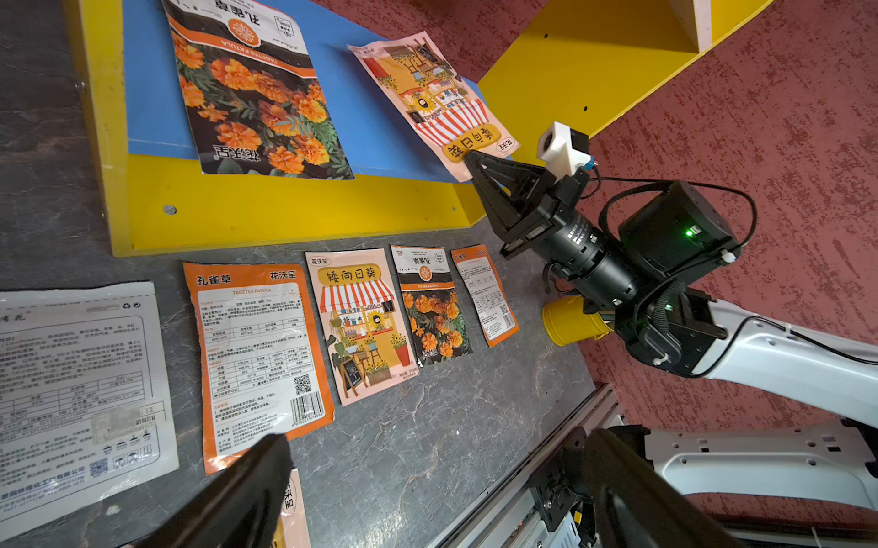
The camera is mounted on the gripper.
the pink seed bag seen at (437, 99) position wrt fingertips: Right by 0in, then up by 4in, then forward by 12in
fingertip plane to the marigold bag seen at (252, 90): 8in
vertical end effector jog to the marigold bag seen at (252, 90) in wrist frame: Up by 4in
the marigold bag seen at (252, 90) L/R of the fingertips: Left
